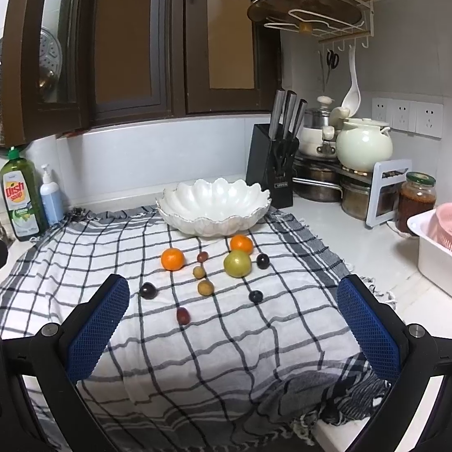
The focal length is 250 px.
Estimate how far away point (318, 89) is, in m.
0.828
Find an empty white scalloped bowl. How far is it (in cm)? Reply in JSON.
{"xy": [212, 207], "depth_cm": 71.0}
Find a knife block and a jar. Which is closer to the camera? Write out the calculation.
Knife block: at (274, 167), depth ≈ 67.3 cm
Jar: at (416, 200), depth ≈ 48.3 cm
Comparison: 48.3 < 67.3
Closer to the camera: jar
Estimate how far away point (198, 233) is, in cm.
53.9
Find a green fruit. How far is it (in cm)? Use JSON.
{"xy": [237, 263], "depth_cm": 41.4}
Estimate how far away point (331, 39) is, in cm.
64.3
